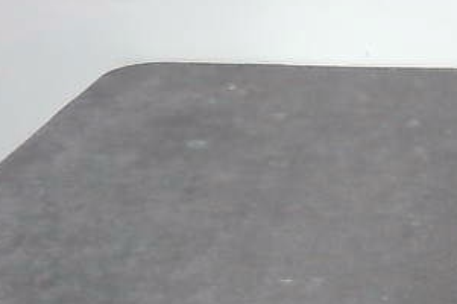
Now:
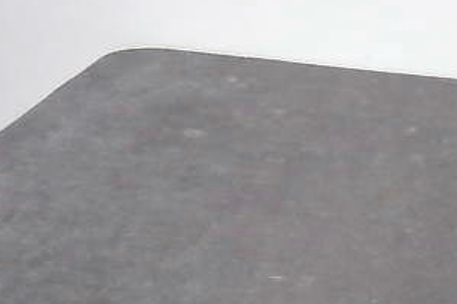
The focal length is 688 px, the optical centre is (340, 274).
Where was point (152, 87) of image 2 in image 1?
[153, 101]
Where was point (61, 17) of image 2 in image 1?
[60, 39]
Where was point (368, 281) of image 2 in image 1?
[377, 278]
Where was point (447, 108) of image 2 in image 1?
[448, 99]
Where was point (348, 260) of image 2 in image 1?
[356, 258]
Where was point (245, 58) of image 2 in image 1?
[243, 65]
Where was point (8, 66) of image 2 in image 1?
[12, 91]
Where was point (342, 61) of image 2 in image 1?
[340, 60]
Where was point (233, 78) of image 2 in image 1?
[232, 85]
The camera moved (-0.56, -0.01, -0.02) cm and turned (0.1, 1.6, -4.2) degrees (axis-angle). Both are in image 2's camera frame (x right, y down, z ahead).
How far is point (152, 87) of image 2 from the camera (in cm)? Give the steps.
Same point in image 1: (153, 101)
Lens distortion: small
Corrected for the turn = (153, 101) rotated by (-0.1, -1.6, 4.2) degrees = (146, 87)
Parallax in x = 146 − 152 = -6 px, too small to triangulate
Depth ≈ 61.2 cm
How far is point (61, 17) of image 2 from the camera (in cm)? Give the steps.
Same point in image 1: (60, 39)
Lens distortion: small
Corrected for the turn = (60, 39) rotated by (-0.1, -1.6, 4.2) degrees = (56, 17)
Parallax in x = 56 − 61 = -5 px, too small to triangulate
Depth ≈ 68.6 cm
